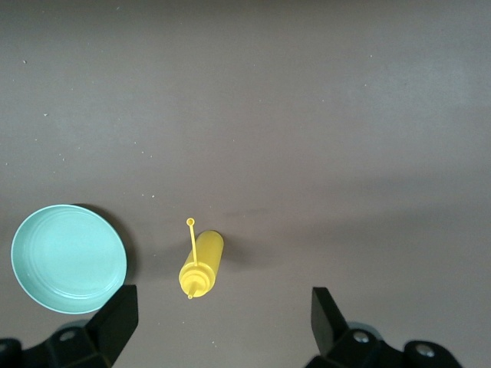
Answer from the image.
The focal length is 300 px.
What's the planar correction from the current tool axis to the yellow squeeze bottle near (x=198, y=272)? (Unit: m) 0.049 meters to the left, then 0.075 meters down
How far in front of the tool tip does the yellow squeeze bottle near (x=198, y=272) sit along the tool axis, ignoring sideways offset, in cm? Approximately 20.4 centimeters
